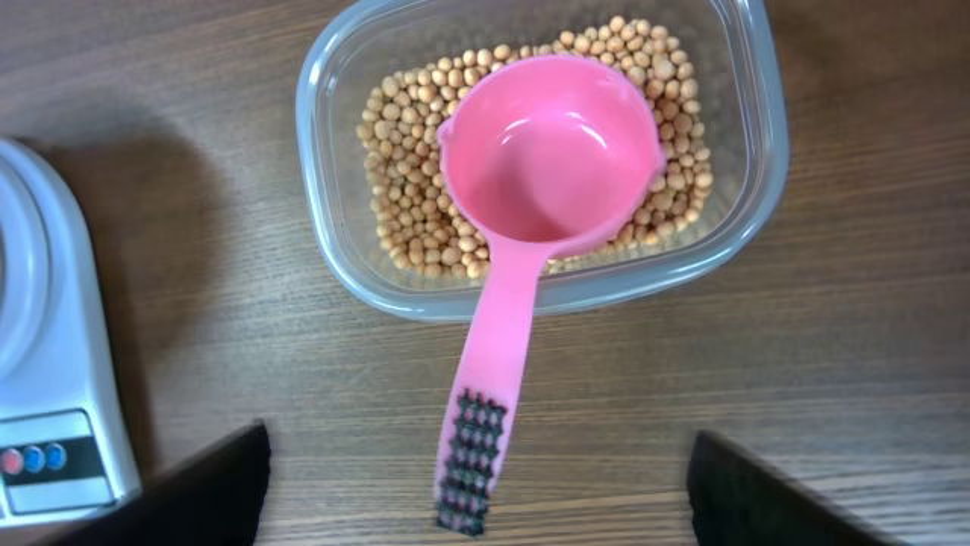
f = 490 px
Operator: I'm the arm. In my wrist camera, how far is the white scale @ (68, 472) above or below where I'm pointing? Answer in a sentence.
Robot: The up/down move of the end effector in its own frame that lines it up with the white scale @ (68, 472) is 13.4 centimeters down.
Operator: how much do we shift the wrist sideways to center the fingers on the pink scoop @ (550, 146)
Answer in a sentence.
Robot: Measured left/right from the fingertips, the pink scoop @ (550, 146) sits 2.8 centimeters right.
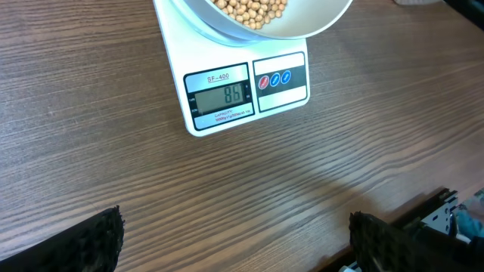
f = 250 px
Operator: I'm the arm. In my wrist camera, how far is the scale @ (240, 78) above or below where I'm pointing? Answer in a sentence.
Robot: The up/down move of the end effector in its own frame that lines it up with the scale @ (240, 78) is 1.6 centimeters up.
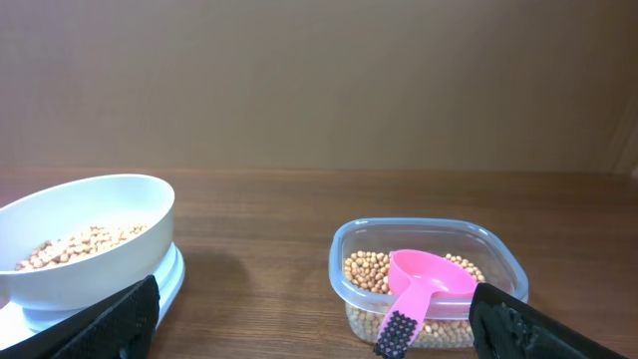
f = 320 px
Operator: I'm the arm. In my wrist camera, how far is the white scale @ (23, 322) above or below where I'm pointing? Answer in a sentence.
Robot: The up/down move of the end effector in its own frame that lines it up with the white scale @ (23, 322) is 16.4 centimeters down.
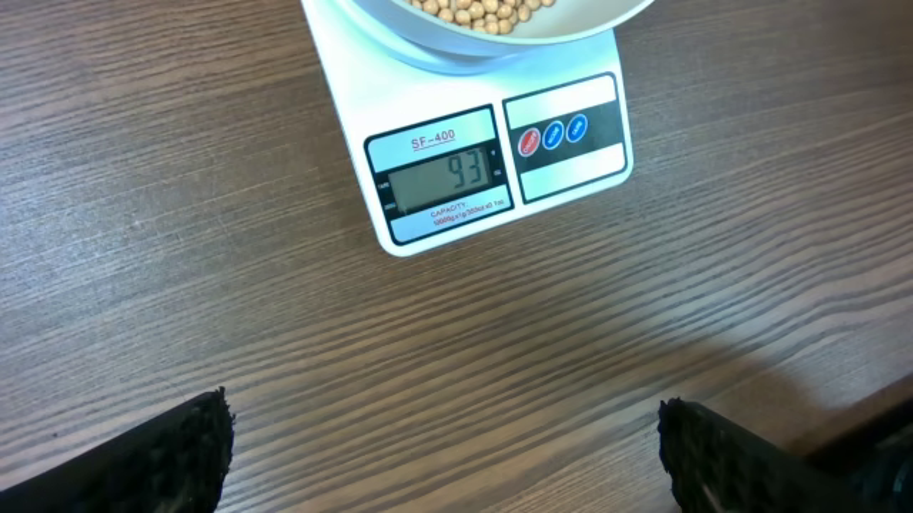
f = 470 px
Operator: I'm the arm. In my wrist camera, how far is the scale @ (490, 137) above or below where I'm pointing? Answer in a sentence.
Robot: The up/down move of the end effector in its own frame that lines it up with the scale @ (490, 137) is 2.4 centimeters up.
